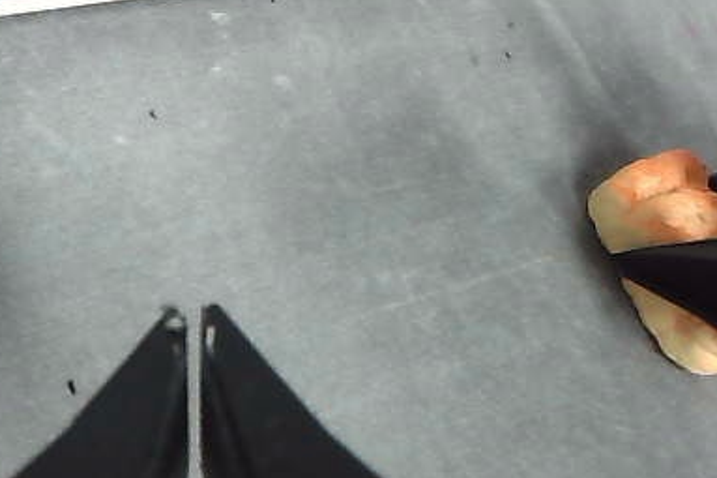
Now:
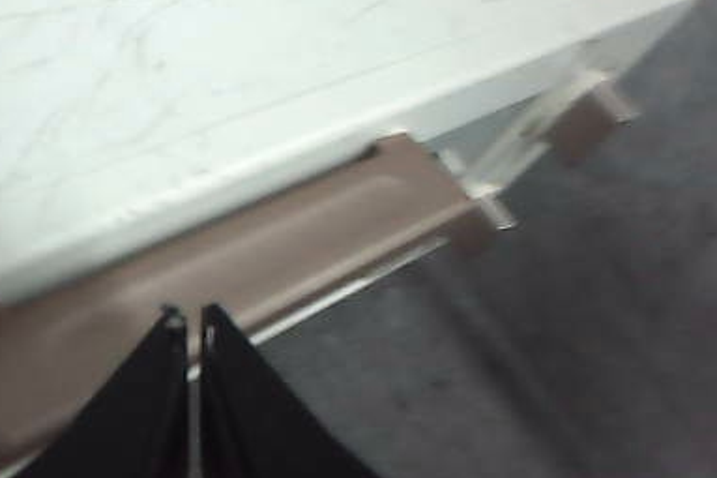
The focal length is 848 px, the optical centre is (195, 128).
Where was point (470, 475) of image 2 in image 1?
[528, 118]
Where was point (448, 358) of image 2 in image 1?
[524, 38]
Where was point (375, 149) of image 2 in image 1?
out of view
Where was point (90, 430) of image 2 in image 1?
on the gripper
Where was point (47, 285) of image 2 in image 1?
out of view
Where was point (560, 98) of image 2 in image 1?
out of view
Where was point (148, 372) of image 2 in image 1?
on the gripper
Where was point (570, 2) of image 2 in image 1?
out of view
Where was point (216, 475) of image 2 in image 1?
on the gripper
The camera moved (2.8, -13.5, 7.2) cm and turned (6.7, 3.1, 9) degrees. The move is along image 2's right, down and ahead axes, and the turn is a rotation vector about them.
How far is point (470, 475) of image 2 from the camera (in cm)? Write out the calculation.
Same point in image 1: (528, 118)
Lens distortion: small
With the camera's turn undone = (528, 118) rotated by (-6.7, -3.1, -9) degrees = (479, 169)
Parallax in y = 169 - 475 = -306 px
Pixels from centre = 169 - 128 = 41 px
Depth = (focal length * move down - pixels from centre * move ahead) / parallax = (848 * (-13.5) - 41 * 7.2) / (-306) = (-11448 - 295.2) / (-306) = -11743.2 / (-306) = 38.4 cm
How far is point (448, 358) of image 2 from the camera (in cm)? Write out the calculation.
Same point in image 1: (524, 38)
Lens distortion: small
With the camera's turn undone = (524, 38) rotated by (-6.7, -3.1, -9) degrees = (460, 92)
Parallax in y = 92 - 358 = -266 px
Pixels from centre = 92 - 128 = -36 px
Depth = (focal length * move down - pixels from centre * move ahead) / parallax = (848 * (-13.5) - (-36) * 7.2) / (-266) = (-11448 - (-259.2)) / (-266) = -11188.8 / (-266) = 42.1 cm
